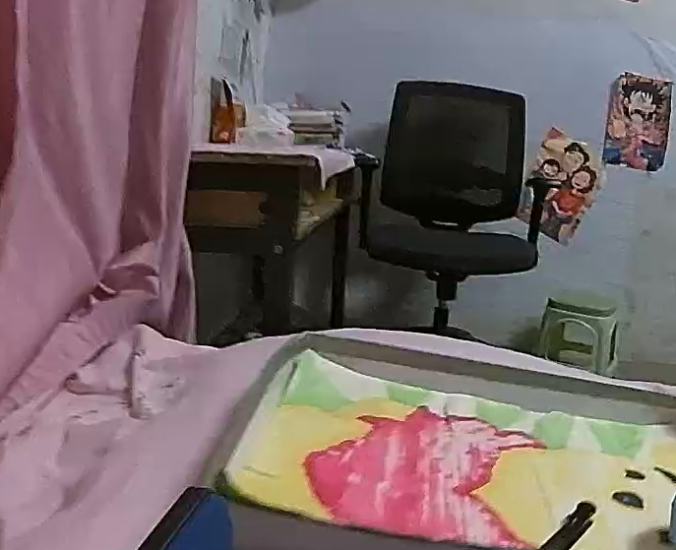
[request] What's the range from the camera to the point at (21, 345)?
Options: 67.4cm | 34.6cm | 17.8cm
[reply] 67.4cm
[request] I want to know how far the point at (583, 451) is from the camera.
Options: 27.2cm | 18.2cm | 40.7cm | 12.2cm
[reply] 40.7cm
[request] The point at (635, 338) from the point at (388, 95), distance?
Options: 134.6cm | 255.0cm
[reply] 134.6cm
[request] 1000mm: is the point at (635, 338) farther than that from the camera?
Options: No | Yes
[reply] Yes
